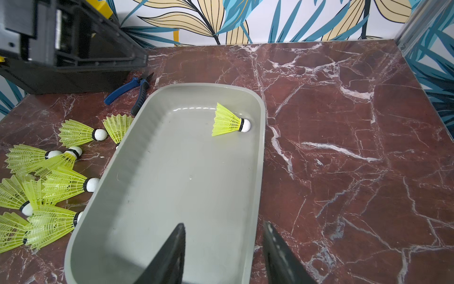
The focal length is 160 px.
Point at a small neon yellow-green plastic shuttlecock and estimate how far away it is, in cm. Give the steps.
Location: (52, 221)
Edges: (41, 206), (59, 237)
Size in the image = sqrt((59 - 41)^2 + (237 - 206)^2) = 36 px
Actual size: about 6.3 cm
Depth = focal length * actual size / size in the image = 160 * 6.3 / 36 = 28.0 cm
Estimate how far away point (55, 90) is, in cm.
49.1
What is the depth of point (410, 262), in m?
0.215
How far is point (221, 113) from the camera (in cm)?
31.9
